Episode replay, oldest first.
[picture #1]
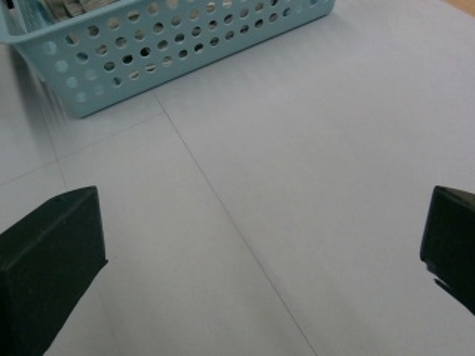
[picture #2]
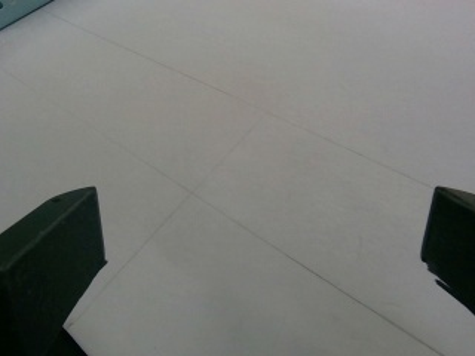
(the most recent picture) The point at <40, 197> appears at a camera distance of 230 millimetres.
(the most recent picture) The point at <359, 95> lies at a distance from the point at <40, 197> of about 258 millimetres.
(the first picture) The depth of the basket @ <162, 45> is 259 millimetres.
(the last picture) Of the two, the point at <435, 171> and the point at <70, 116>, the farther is the point at <70, 116>.
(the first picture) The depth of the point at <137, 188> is 230 millimetres.
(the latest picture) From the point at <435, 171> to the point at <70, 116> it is 289 millimetres.
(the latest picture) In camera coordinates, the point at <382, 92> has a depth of 264 millimetres.
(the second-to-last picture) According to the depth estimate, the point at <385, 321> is 177 millimetres from the camera.
